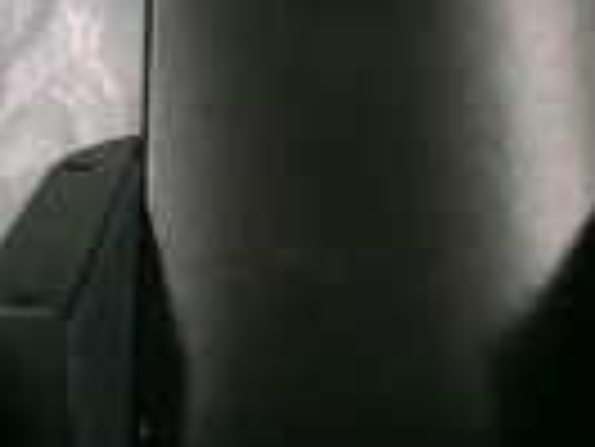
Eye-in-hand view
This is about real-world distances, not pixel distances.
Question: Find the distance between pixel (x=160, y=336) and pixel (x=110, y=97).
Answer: 8.3 cm

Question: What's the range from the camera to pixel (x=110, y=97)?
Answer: 16.4 cm

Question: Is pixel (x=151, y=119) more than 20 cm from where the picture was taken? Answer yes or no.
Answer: no

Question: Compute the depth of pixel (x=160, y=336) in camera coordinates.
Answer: 9.0 cm

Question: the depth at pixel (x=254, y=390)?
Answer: 8.8 cm

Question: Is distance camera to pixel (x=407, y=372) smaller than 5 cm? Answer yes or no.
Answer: no

